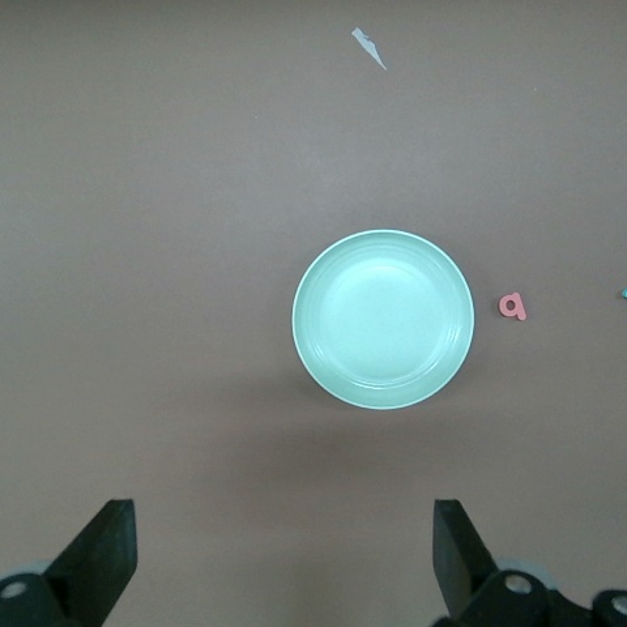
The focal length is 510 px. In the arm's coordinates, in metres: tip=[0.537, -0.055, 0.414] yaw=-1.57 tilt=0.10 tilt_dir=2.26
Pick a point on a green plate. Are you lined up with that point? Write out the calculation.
Green plate: pixel (384, 303)
Spot straight below the gripper: (336, 319)
Error right in the image ~ 0.054 m
Error up in the image ~ 0.017 m
Image right, in the arm's axes = (cos(yaw), sin(yaw)) = (cos(-1.57), sin(-1.57)) = (0.001, -1.000)
Image up, in the arm's axes = (-sin(yaw), cos(yaw)) = (1.000, 0.001)
Move = error right * image right + error up * image up = 0.054 * (0.001, -1.000) + 0.017 * (1.000, 0.001) = (0.017, -0.054) m
Target = tip + move = (0.537, -0.055) + (0.017, -0.054) = (0.554, -0.109) m
Length of the move = sqrt(0.017**2 + (-0.054)**2) = 0.057 m
Lined up (within 0.02 m)? 0.057 >= 0.02, so no
